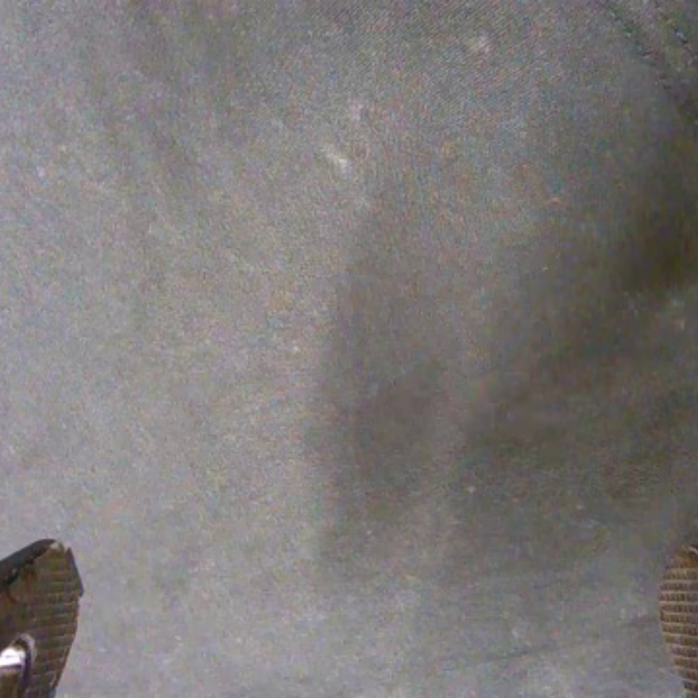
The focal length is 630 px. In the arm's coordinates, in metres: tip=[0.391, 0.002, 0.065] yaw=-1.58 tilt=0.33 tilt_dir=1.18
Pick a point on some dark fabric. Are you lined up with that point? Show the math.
Dark fabric: at (380, 309)
Where the gripper would land: (455, 399)
Offset right in the picture: about -0.020 m
Offset up in the picture: about 0.022 m
Picture right, in the arm's axes = (cos(yaw), sin(yaw)) = (cos(-1.58), sin(-1.58)) = (-0.009, -1.000)
Picture up, in the arm's axes = (-sin(yaw), cos(yaw)) = (1.000, -0.009)
Move = offset right * picture right + offset up * picture up = -0.020 * (-0.009, -1.000) + 0.022 * (1.000, -0.009) = (0.022, 0.020) m
Goal = tip + move = (0.391, 0.002) + (0.022, 0.020) = (0.413, 0.022) m
Distance to move = sqrt(0.022^2 + 0.020^2) = 0.030 m
Lined up (within 0.02 m)? 0.030 >= 0.02, so no
